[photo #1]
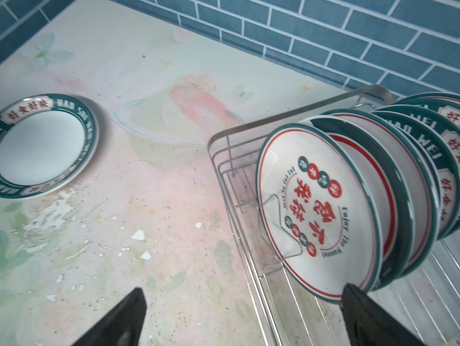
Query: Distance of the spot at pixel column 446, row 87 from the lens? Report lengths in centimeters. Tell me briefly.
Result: Its depth is about 39.2 cm.
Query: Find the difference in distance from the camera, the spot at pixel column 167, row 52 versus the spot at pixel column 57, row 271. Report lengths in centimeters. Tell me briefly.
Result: by 18.1 cm
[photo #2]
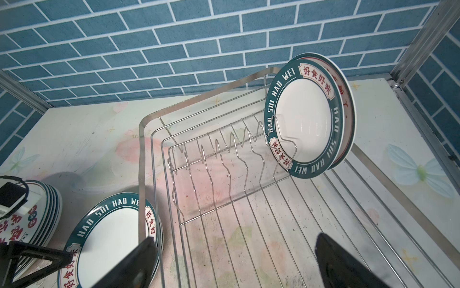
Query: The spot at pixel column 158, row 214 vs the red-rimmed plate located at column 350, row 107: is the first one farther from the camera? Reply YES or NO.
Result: YES
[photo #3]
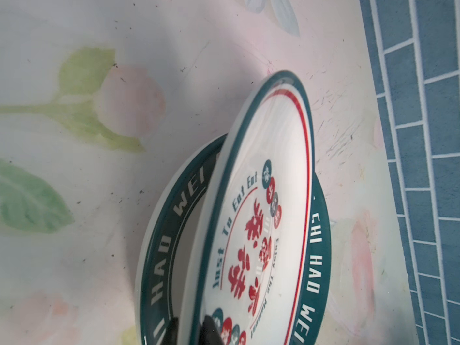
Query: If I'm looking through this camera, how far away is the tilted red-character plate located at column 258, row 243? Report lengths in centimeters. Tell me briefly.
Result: Close to 14.8 cm.
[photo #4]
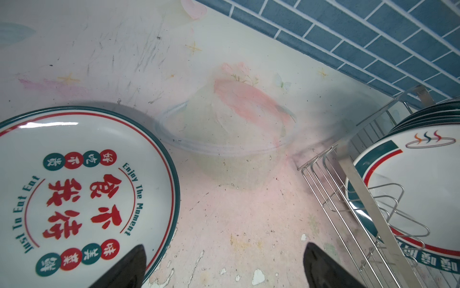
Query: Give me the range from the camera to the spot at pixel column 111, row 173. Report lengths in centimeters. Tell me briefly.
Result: Roughly 19.4 cm from the viewpoint.
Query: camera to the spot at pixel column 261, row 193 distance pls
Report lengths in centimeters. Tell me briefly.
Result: 26.7 cm.
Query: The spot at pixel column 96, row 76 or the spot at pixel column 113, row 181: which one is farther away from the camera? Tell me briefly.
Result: The spot at pixel column 96, row 76, by depth.
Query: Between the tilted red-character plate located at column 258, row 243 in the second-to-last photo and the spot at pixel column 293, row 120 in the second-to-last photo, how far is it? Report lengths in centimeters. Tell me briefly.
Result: Somewhere around 8.3 cm.
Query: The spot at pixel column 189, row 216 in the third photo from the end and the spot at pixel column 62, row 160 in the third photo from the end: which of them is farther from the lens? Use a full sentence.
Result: The spot at pixel column 62, row 160 in the third photo from the end is farther.
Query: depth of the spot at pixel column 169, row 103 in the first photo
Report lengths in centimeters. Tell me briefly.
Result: The depth is 44.8 cm.
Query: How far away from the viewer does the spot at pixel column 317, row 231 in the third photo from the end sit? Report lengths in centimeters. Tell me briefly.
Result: 28.1 cm, roughly.
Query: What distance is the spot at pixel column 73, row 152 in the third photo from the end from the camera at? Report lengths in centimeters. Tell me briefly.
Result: That's 46.5 cm.
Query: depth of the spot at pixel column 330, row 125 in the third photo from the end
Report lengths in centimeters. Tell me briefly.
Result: Depth: 22.8 cm.
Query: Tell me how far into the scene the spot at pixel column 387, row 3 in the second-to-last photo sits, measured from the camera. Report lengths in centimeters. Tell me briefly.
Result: That's 40.4 cm.
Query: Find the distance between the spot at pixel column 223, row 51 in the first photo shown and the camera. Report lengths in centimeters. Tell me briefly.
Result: Its depth is about 50.7 cm.
